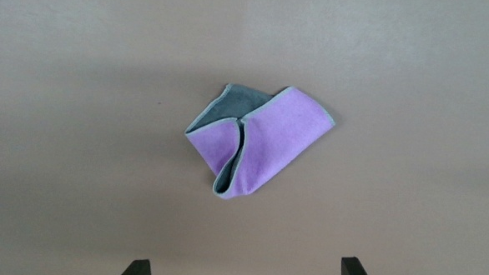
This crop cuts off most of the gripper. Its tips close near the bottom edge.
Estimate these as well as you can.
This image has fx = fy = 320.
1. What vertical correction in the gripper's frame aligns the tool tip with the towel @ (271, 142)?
For the arm to point straight at the towel @ (271, 142), its up/down shift in the tool frame is 31 mm up.
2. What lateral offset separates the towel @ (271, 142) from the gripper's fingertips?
I need to move sideways to line up with the towel @ (271, 142), and the move is 17 mm right.
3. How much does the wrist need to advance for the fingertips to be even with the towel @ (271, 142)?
For the fingertips to be even with the towel @ (271, 142), the arm must advance 293 mm.
